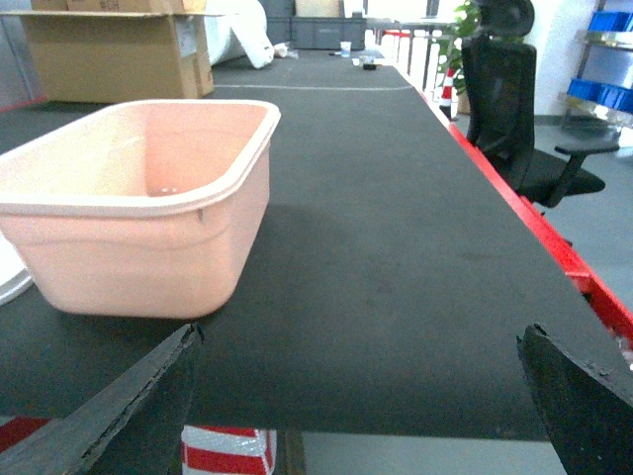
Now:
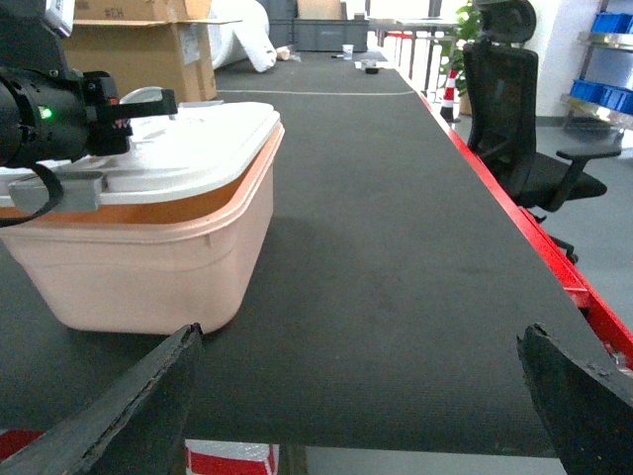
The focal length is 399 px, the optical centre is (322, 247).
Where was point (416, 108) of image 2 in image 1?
[415, 102]
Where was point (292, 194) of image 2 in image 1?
[289, 183]
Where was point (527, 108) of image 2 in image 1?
[526, 104]
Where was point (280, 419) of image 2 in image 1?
[276, 402]
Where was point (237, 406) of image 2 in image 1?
[232, 389]
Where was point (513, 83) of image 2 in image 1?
[512, 80]
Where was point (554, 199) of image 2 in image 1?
[553, 194]
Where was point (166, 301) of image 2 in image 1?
[159, 282]
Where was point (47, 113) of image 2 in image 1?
moved
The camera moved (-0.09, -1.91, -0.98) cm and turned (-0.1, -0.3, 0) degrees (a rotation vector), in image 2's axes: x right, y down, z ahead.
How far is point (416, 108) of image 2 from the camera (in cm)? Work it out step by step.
In image 1: (415, 102)
Lens distortion: small
Corrected for the turn = (415, 102) rotated by (0.1, 0.3, 0) degrees = (417, 101)
Parallax in y = 101 - 108 = -7 px, too small to triangulate
Depth ≈ 128.7 cm
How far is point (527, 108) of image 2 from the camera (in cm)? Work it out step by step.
In image 1: (526, 104)
Lens distortion: small
Corrected for the turn = (526, 104) rotated by (0.1, 0.3, 0) degrees = (529, 103)
Parallax in y = 103 - 108 = -5 px, too small to triangulate
Depth ≈ 145.2 cm
